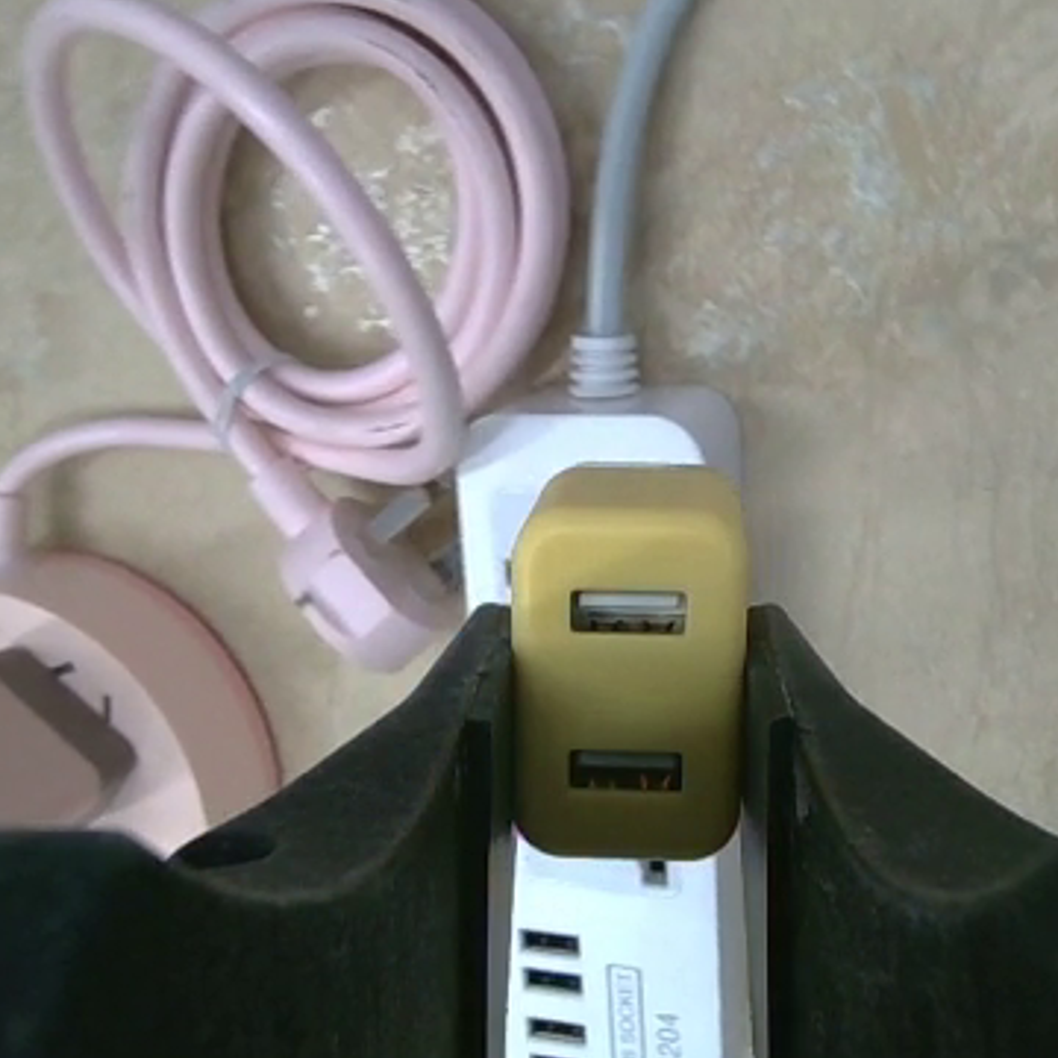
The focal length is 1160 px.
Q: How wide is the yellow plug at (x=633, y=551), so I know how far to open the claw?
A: 2.5 centimeters
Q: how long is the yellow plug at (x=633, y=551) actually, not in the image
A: 4.5 centimeters
